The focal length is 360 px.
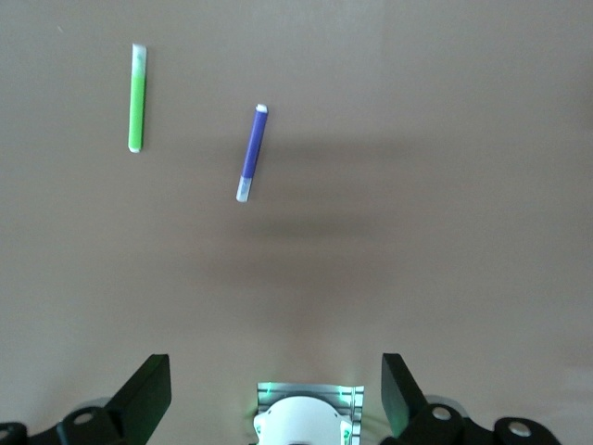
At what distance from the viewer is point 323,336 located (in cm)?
59.5

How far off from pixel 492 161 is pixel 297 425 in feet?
1.708

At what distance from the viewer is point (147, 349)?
0.628 metres

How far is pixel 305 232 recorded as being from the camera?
52.2 centimetres

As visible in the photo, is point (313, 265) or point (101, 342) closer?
point (313, 265)

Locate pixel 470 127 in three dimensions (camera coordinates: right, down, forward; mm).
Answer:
(216, -125, 452)

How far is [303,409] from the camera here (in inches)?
25.19

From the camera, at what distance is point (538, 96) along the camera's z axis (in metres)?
0.433

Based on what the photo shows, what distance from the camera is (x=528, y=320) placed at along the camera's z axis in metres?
0.561

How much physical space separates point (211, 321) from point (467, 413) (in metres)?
0.490

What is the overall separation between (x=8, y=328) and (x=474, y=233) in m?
0.789

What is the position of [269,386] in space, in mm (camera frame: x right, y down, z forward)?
(-55, 288, 647)

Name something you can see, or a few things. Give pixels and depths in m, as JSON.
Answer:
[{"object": "green pen", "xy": [137, 96], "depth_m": 0.452}, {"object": "purple pen", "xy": [251, 153], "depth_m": 0.476}]

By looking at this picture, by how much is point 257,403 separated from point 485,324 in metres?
0.425

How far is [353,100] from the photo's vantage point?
446 millimetres

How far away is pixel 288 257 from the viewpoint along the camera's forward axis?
0.540 metres

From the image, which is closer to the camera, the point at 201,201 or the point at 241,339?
the point at 201,201

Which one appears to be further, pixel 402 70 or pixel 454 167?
pixel 454 167
